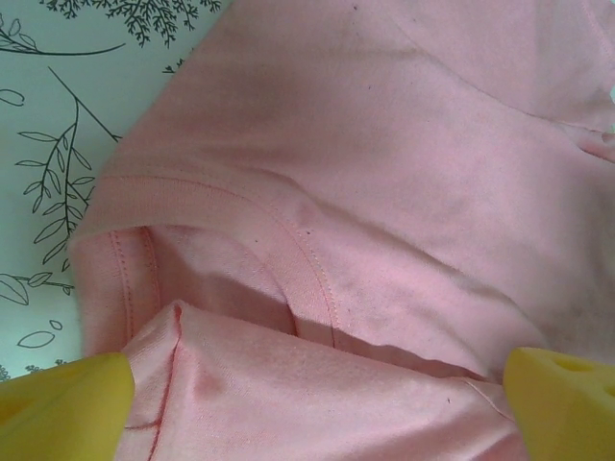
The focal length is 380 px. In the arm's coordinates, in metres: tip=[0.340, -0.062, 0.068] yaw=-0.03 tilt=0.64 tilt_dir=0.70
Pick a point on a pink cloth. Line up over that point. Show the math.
Pink cloth: pixel (363, 187)
Where the gripper would land: (261, 327)
Error right in the picture ~ 0.053 m
Error up in the picture ~ 0.050 m
Picture right, in the arm's axes = (cos(yaw), sin(yaw)) = (cos(-0.03), sin(-0.03)) = (1.000, -0.030)
Picture up, in the arm's axes = (-sin(yaw), cos(yaw)) = (0.030, 1.000)
Move = error right * picture right + error up * picture up = 0.053 * (1.000, -0.030) + 0.050 * (0.030, 1.000) = (0.054, 0.048) m
Goal = tip + move = (0.340, -0.062) + (0.054, 0.048) = (0.394, -0.014) m
Length of the move = sqrt(0.054**2 + 0.048**2) = 0.072 m
Already lined up (within 0.02 m)? 0.072 >= 0.02, so no
